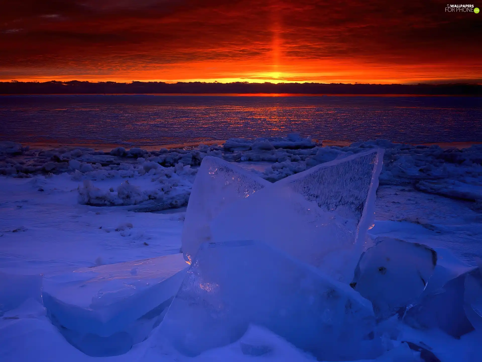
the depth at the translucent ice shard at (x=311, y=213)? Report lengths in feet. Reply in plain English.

From the viewpoint of this photo, the translucent ice shard at (x=311, y=213) is 5.4ft away.

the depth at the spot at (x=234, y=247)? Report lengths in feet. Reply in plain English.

From the viewpoint of this photo, the spot at (x=234, y=247) is 4.7ft away.

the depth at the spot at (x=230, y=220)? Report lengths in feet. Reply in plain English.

From the viewpoint of this photo, the spot at (x=230, y=220) is 5.2ft away.

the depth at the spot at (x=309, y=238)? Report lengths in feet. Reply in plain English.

From the viewpoint of this photo, the spot at (x=309, y=238) is 5.3ft away.

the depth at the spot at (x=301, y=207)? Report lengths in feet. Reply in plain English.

From the viewpoint of this photo, the spot at (x=301, y=207) is 5.4ft away.

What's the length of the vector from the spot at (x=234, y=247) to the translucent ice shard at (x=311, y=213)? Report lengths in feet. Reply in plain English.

Measured in 3D, the distance from the spot at (x=234, y=247) to the translucent ice shard at (x=311, y=213) is 1.2ft.

